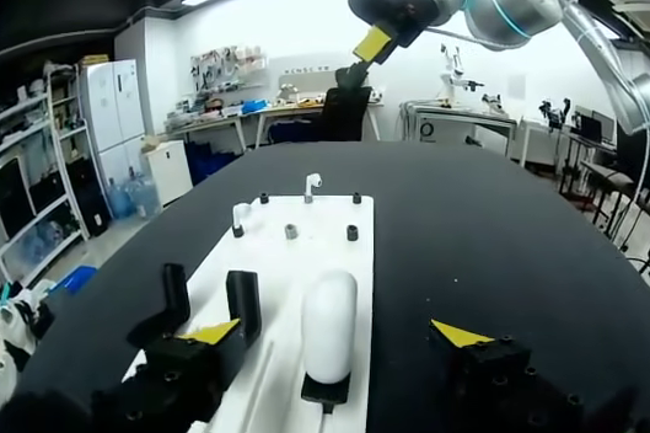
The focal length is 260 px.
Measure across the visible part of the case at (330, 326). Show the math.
True size ≈ 2.3 cm
Opposite edges: (301, 325), (354, 328)
Apparent size = √((354 - 301)² + (328 - 325)²) = 53 px
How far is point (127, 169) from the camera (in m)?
2.306
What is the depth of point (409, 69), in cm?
241.3
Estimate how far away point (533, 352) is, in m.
0.126
